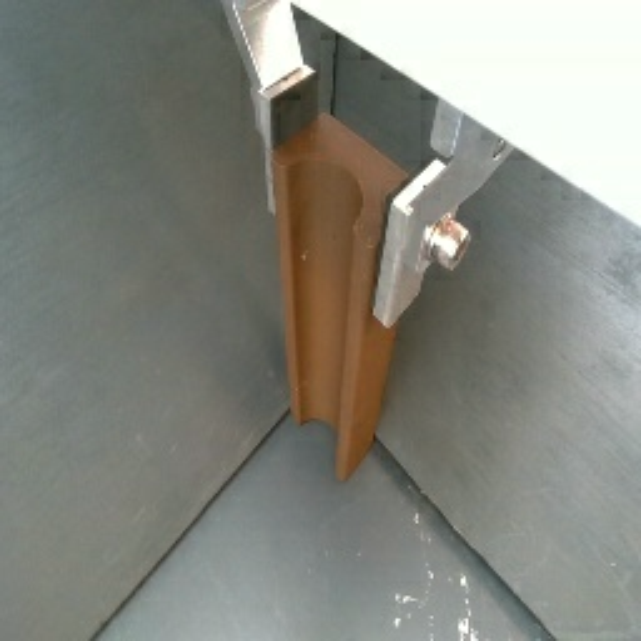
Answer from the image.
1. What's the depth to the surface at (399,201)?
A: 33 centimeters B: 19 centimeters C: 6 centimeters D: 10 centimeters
D
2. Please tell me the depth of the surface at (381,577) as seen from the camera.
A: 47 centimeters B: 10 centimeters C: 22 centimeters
C
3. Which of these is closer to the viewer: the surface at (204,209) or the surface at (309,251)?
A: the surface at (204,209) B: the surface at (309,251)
B
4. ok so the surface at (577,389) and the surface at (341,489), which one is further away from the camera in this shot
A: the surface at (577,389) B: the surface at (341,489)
B
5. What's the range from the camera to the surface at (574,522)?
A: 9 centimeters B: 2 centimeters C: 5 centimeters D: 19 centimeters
D
